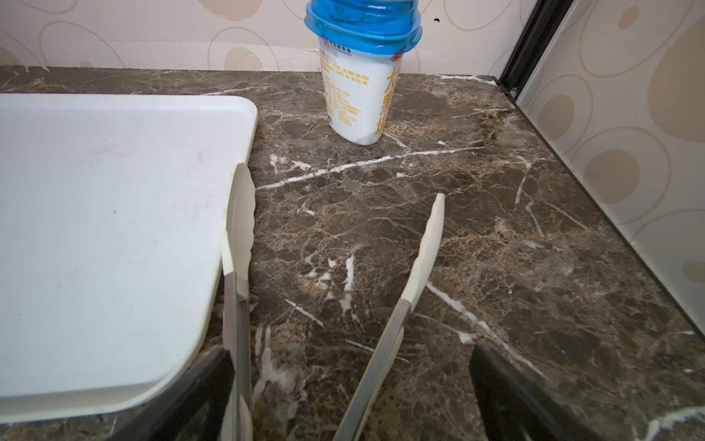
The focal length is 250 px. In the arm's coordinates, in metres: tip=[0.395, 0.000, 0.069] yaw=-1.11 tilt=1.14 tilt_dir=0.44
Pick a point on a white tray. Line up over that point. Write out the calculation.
White tray: pixel (118, 167)
Going straight down, the gripper lands at: (346, 382)
Error right in the image: about -0.206 m
Error up in the image: about 0.154 m
Image right, in the arm's axes = (cos(yaw), sin(yaw)) = (cos(-1.11), sin(-1.11)) = (0.445, -0.896)
Image up, in the arm's axes = (-sin(yaw), cos(yaw)) = (0.896, 0.445)
Move = error right * image right + error up * image up = -0.206 * (0.445, -0.896) + 0.154 * (0.896, 0.445) = (0.046, 0.253) m
Goal = tip + move = (0.395, 0.000) + (0.046, 0.253) = (0.441, 0.253) m
Distance to move = sqrt(0.046^2 + 0.253^2) = 0.257 m
Lined up before moving (within 0.02 m)? 0.257 >= 0.02, so no
